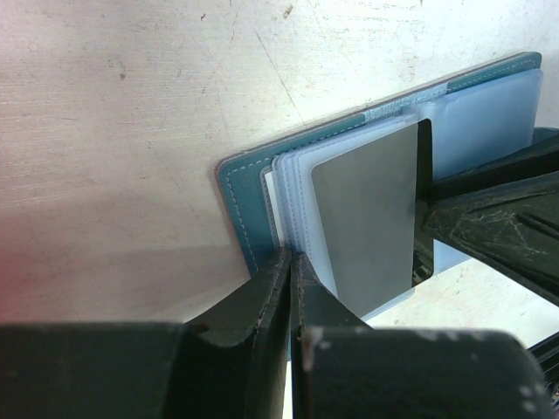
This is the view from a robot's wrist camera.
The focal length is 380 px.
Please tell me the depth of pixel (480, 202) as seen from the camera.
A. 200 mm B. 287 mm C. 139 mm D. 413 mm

C

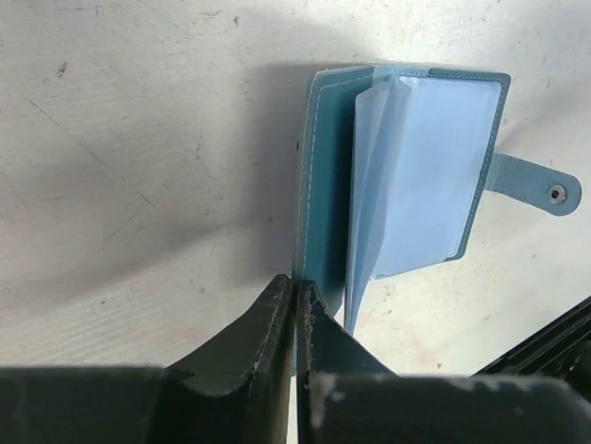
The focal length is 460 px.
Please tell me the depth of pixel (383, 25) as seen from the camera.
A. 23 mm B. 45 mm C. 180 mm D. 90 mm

C

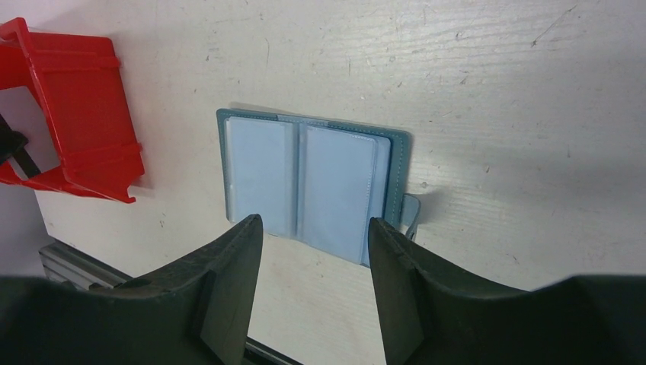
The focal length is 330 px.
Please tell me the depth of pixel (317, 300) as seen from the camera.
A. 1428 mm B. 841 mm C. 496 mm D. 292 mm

D

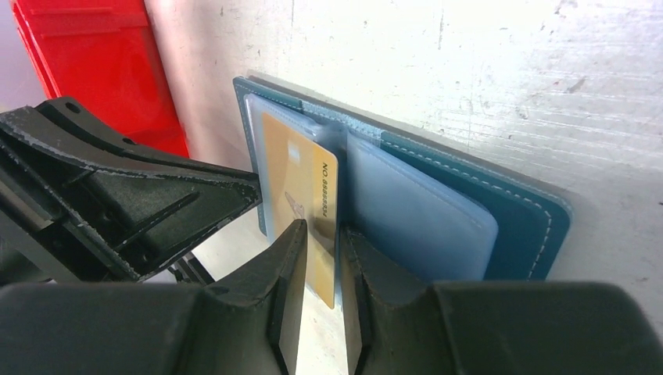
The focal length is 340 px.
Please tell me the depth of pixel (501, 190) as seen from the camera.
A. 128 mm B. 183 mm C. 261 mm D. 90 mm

D

